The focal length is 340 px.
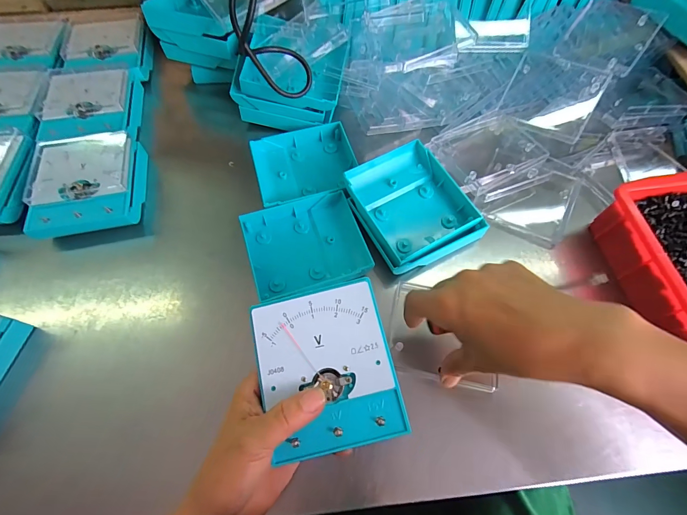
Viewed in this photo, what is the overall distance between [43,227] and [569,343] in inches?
18.09

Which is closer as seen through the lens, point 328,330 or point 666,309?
point 328,330

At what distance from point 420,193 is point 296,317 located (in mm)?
203

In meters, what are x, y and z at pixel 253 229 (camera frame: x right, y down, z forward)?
(-0.097, -0.030, 0.367)

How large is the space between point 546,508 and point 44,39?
93.3 cm

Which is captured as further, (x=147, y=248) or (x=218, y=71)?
(x=218, y=71)

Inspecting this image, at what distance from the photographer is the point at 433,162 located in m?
0.375

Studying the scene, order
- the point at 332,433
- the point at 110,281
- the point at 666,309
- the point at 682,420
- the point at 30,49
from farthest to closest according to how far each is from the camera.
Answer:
1. the point at 30,49
2. the point at 110,281
3. the point at 666,309
4. the point at 332,433
5. the point at 682,420

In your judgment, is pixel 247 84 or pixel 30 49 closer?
pixel 247 84

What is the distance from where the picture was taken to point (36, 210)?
34.3 centimetres

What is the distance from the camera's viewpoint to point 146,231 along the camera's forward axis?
0.385 meters

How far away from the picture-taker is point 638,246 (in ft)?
1.039

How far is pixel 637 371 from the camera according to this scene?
17.3 cm

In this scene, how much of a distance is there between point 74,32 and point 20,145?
0.695 feet

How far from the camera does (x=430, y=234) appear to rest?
358 millimetres

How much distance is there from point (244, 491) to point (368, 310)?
14.5 centimetres

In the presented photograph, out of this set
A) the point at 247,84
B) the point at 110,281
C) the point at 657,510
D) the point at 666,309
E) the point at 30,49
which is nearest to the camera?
the point at 666,309

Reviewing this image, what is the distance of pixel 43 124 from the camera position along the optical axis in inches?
15.92

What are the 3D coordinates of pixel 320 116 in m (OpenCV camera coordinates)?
(-0.029, -0.176, 0.427)

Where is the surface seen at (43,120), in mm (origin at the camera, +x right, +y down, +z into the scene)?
(-356, -162, 405)

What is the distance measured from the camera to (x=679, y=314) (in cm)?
28.6

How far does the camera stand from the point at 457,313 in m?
0.225

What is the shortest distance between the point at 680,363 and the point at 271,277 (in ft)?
0.988
